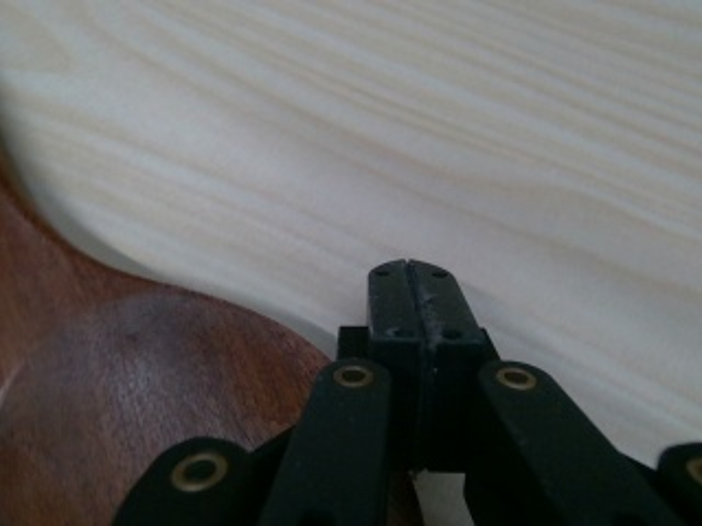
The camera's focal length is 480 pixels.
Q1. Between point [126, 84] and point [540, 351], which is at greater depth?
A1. Point [126, 84].

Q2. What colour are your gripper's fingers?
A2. My gripper's fingers are black.

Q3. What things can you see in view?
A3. I can see my gripper, a curved wooden object and a wood-grain surface.

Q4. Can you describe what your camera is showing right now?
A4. My closed black gripper is above a pale wood-grain surface, with part of a smooth, curved, reddish-brown wooden object at the left.

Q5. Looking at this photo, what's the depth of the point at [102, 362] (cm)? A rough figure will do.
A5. 9 centimetres or so.

